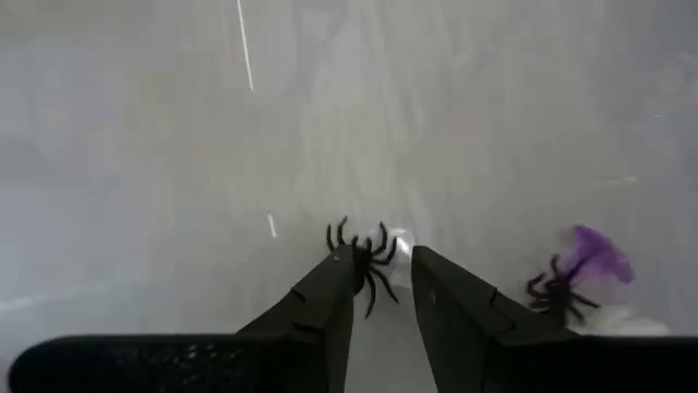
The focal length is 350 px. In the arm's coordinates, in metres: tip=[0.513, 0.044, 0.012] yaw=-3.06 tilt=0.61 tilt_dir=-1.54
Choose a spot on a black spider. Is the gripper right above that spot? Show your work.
Black spider: pixel (363, 259)
Where the gripper would land: (381, 264)
Gap right in the image ≈ -0.006 m
Gap up in the image ≈ 0.001 m
Image right, in the arm's axes = (cos(yaw), sin(yaw)) = (cos(-3.06), sin(-3.06)) = (-0.997, -0.082)
Image up, in the arm's axes = (-sin(yaw), cos(yaw)) = (0.082, -0.997)
Move = gap right × image right + gap up × image up = -0.006 × (-0.997, -0.082) + 0.001 × (0.082, -0.997) = (0.006, -0.001) m
Goal = tip + move = (0.513, 0.044) + (0.006, -0.001) = (0.519, 0.043) m
Distance to move = √(0.006² + (-0.001)²) = 0.006 m
Lined up (within 0.02 m)? 0.006 < 0.02, so yes
